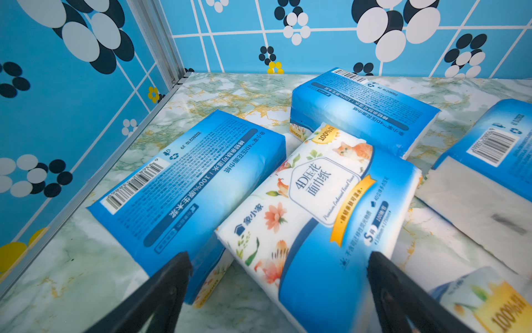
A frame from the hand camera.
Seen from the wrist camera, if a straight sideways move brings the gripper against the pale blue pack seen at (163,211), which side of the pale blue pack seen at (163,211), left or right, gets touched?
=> right
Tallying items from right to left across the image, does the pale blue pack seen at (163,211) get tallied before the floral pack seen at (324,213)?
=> no
